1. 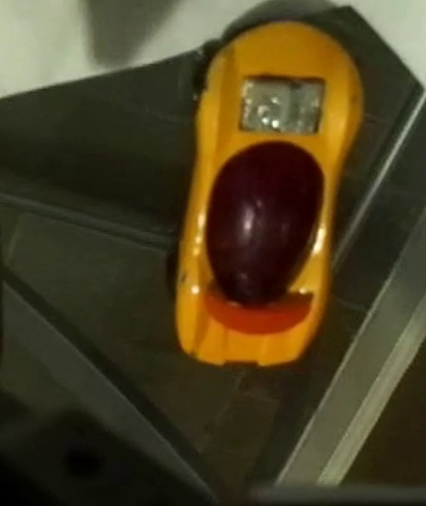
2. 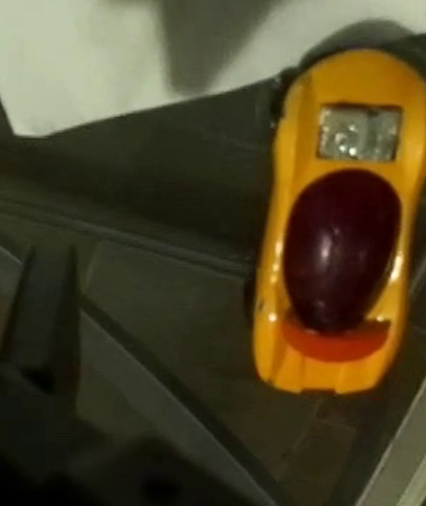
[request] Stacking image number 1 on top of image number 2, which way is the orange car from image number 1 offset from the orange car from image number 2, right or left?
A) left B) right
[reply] A)
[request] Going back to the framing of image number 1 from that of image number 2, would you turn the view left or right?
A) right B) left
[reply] A)
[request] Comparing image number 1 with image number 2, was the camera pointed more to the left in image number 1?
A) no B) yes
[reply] A)
